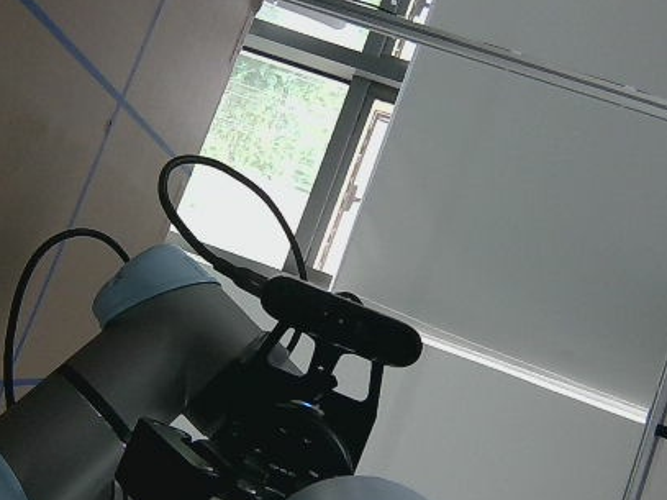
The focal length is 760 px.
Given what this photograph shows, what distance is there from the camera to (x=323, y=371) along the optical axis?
403 mm

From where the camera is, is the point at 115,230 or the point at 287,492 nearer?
the point at 287,492

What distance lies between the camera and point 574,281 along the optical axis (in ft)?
7.639

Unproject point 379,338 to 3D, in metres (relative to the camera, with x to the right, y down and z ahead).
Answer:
(0.023, 0.045, 0.386)

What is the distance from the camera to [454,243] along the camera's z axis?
2376 mm

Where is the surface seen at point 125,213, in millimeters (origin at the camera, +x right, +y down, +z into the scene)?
(-317, -55, 1150)

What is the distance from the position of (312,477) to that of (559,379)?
2094mm

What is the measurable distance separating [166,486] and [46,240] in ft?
2.327

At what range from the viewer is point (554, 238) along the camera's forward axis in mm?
2345

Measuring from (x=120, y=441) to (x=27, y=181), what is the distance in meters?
0.477

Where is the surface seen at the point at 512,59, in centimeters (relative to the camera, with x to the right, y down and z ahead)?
(33.1, -35.3, 142.7)

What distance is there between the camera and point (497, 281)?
2.351m

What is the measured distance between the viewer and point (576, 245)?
2338 mm

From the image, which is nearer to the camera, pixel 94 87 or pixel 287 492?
pixel 287 492

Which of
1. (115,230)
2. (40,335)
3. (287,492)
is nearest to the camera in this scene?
(287,492)

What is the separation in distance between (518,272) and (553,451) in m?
0.537

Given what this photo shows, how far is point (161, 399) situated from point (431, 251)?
1.956 metres

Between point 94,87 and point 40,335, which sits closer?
point 94,87

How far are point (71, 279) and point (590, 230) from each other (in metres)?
1.729

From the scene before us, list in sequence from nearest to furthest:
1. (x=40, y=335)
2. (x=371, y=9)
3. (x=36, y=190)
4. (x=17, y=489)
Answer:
(x=17, y=489)
(x=36, y=190)
(x=40, y=335)
(x=371, y=9)

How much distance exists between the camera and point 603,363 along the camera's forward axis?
229.5 centimetres

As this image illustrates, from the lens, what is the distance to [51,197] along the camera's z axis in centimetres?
91.2

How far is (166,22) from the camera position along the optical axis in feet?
3.444
